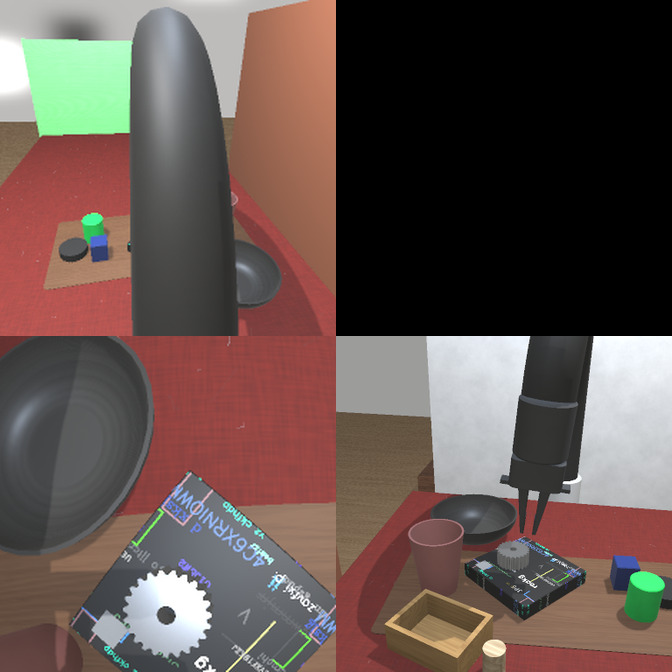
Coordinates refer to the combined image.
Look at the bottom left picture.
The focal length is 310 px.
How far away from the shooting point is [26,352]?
209 mm

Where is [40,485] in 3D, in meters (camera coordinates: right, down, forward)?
(-0.099, -0.017, 0.233)

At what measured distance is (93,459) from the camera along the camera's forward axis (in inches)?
8.93

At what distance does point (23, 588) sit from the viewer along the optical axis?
0.235 metres

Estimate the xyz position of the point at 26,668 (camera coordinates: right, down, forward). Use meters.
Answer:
(-0.084, 0.088, 0.149)

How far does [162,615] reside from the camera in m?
0.176

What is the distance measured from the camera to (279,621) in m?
0.175

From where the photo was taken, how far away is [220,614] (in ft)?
0.597

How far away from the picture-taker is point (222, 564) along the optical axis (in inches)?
7.26

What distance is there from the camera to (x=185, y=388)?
22.5 cm
